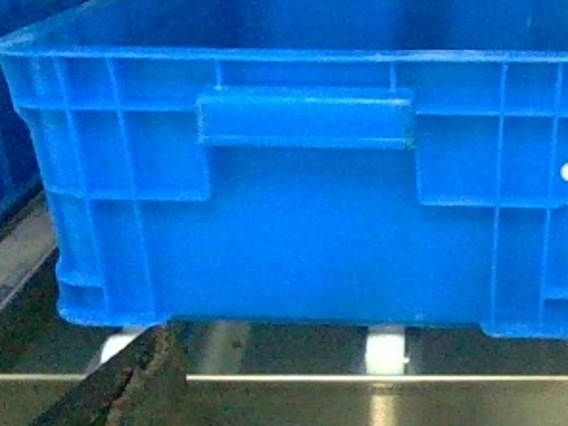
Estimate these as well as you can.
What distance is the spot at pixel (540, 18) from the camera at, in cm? 67.1
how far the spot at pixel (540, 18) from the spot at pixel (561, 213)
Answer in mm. 355
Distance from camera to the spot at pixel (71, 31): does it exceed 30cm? Yes
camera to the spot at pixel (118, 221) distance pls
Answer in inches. 17.0
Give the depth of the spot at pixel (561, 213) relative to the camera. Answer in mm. 379
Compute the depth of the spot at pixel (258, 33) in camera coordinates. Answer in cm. 79.0
